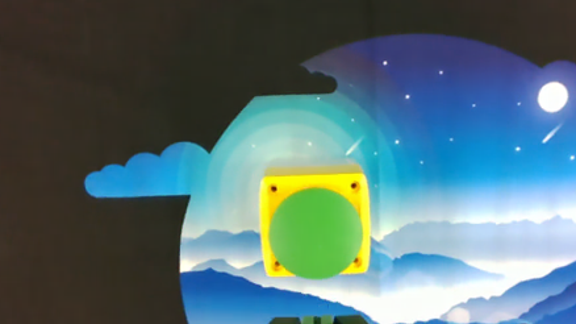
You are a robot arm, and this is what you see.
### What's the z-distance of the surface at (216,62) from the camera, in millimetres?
442 millimetres

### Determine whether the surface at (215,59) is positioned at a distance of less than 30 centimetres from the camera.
nope

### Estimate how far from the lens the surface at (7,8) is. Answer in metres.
0.438 metres

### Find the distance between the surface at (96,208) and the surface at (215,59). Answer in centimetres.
14.6 centimetres

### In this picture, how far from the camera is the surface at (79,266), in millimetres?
472 millimetres

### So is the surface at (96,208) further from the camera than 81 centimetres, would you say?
nope

